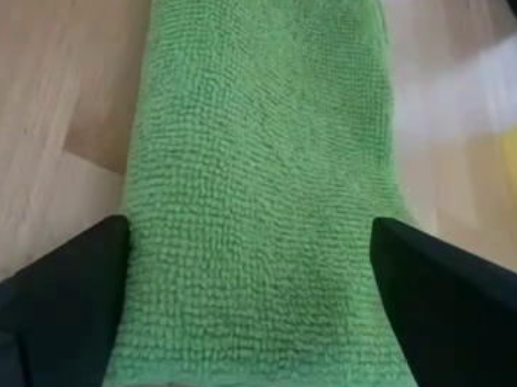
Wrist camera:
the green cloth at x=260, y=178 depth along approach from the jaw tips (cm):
1.6
